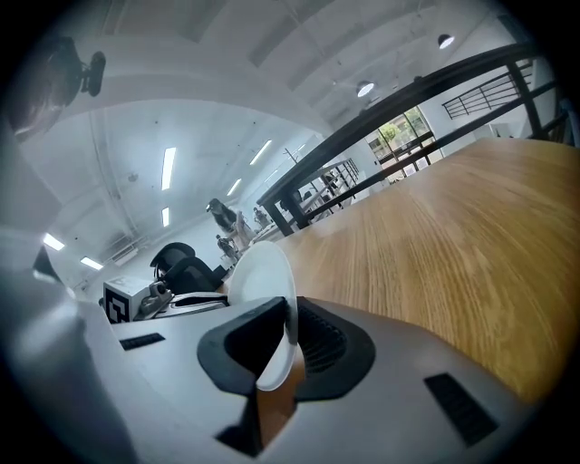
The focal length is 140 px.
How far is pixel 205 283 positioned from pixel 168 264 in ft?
0.836

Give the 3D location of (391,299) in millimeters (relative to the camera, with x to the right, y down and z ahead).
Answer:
(117, 75, 120)

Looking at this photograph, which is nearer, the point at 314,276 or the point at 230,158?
the point at 314,276

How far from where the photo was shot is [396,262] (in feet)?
0.510

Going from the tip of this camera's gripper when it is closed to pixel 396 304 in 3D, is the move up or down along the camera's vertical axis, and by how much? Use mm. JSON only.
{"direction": "down", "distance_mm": 25}

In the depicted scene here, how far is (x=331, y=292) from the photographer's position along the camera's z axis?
195mm

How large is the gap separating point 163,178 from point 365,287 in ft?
11.852

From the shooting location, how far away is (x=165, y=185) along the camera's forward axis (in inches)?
95.22

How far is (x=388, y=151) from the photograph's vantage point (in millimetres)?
6039

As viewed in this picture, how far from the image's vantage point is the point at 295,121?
2.511 m

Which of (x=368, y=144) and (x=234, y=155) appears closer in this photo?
(x=234, y=155)

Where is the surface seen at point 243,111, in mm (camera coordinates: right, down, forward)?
(-1254, -3509, 3124)

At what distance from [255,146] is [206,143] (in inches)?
91.86

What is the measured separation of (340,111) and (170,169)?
24.996 feet

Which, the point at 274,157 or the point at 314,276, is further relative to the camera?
the point at 274,157

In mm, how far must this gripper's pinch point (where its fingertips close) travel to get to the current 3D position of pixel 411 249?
189

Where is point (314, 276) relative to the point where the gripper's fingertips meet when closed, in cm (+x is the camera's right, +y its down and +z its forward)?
(6.3, 3.8, 15.4)

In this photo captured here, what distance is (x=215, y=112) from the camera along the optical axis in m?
2.618

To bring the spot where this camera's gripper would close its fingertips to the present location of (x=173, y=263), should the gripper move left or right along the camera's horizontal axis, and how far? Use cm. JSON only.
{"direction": "left", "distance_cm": 63.4}

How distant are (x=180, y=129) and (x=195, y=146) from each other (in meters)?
0.879

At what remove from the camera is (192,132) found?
269.0 cm

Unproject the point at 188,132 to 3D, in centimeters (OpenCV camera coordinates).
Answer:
(-249.1, -252.4, 259.9)

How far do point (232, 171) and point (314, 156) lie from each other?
20.972 ft

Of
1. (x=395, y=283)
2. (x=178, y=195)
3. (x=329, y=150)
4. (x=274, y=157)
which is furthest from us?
(x=274, y=157)

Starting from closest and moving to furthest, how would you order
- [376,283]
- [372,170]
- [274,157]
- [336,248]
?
[376,283] < [336,248] < [274,157] < [372,170]

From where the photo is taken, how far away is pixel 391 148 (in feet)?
18.247

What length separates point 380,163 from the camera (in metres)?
6.607
